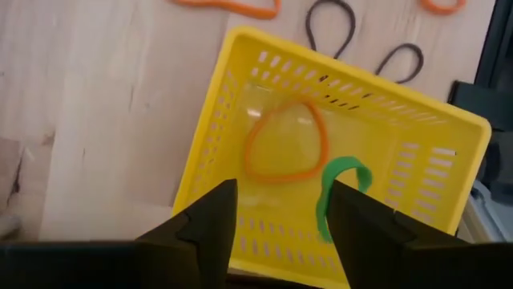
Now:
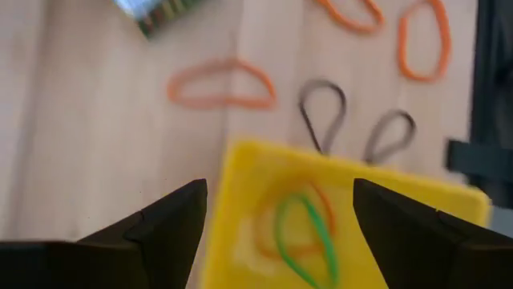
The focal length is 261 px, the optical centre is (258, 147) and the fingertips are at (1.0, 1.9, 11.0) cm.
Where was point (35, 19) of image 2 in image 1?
out of view
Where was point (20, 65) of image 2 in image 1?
out of view
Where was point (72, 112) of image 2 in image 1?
out of view
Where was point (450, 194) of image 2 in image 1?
[455, 118]
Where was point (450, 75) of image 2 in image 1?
[469, 10]
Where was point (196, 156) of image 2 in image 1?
[190, 61]
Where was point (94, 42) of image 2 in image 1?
out of view
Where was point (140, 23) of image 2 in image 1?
out of view
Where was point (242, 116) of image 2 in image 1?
[242, 22]
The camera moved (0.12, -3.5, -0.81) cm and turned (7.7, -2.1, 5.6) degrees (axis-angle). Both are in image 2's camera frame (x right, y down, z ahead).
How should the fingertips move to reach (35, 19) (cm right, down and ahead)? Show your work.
Match in image 1: out of view, so can't triangulate
Depth by eye ≈ 18.0 cm
Right of the camera ≈ -15.6 cm
Down from the camera ≈ -8.9 cm
From the fingertips = (right, down, depth) - fingertips = (-15.6, -8.9, 18.0) - (1.0, 1.9, 11.0) = (-16.6, -10.8, 7.0) cm
Between the fingers? no
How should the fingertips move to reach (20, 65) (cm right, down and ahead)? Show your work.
Match in image 1: out of view, so can't triangulate
Depth by eye ≈ 17.8 cm
Right of the camera ≈ -16.5 cm
Down from the camera ≈ -5.6 cm
From the fingertips = (right, down, depth) - fingertips = (-16.5, -5.6, 17.8) - (1.0, 1.9, 11.0) = (-17.5, -7.5, 6.8) cm
Between the fingers? no
